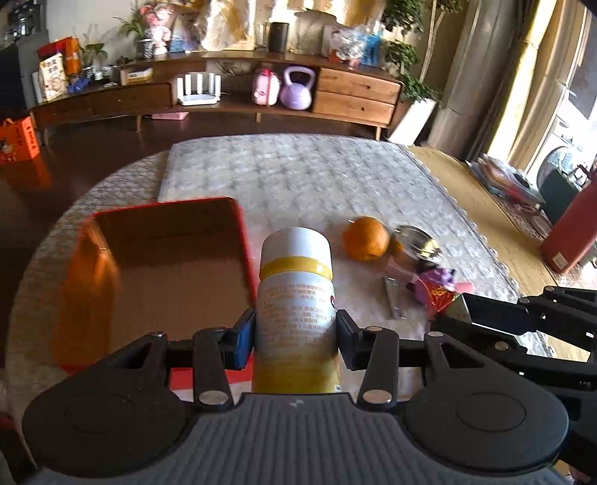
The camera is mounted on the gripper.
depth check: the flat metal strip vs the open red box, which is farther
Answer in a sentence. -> I think the flat metal strip.
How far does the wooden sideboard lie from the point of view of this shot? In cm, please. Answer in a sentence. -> Its depth is about 146.1 cm.
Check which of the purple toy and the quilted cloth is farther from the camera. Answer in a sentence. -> That would be the quilted cloth.
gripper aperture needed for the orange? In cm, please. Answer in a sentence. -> It's about 5.8 cm across.
